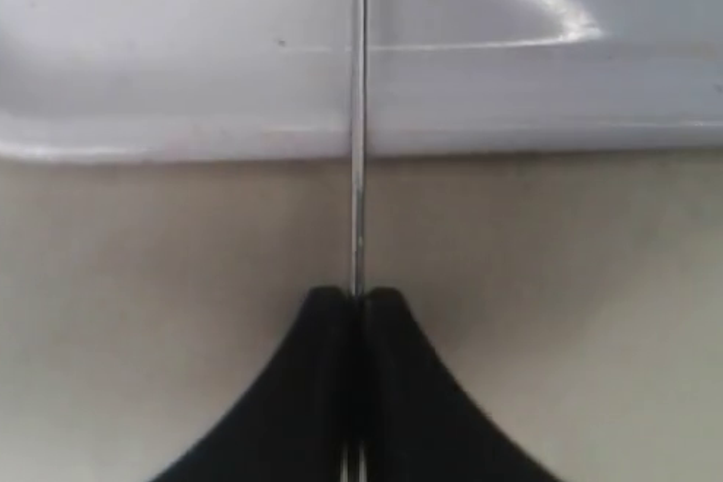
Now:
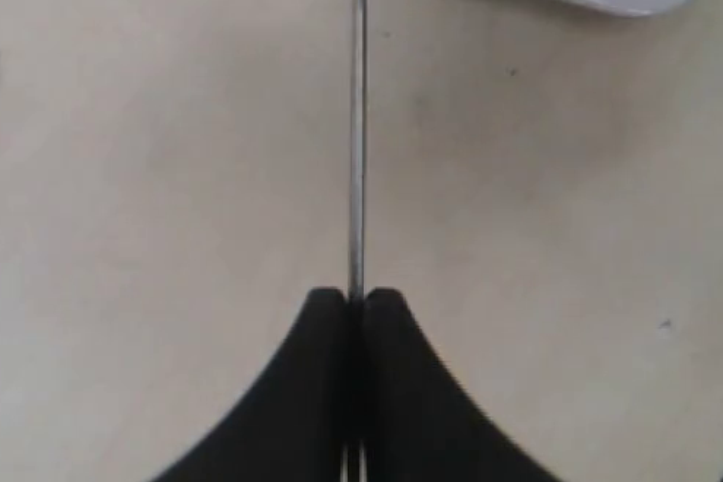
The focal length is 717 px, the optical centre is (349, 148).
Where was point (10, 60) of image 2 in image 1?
hidden
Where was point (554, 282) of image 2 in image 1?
out of view
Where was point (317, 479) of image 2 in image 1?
on the gripper
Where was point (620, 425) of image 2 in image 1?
out of view
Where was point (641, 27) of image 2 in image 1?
out of view
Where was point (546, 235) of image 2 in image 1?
out of view
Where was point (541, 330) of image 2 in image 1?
out of view
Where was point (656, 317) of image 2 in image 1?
out of view
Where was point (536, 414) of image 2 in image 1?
out of view
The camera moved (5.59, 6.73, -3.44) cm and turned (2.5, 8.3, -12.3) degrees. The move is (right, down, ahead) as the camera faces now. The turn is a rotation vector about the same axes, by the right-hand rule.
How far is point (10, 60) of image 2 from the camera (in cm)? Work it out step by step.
Match in image 1: hidden, so can't triangulate
Depth ≈ 15.8 cm
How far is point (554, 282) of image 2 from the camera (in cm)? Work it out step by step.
Match in image 1: out of view, so can't triangulate
Depth ≈ 19.9 cm
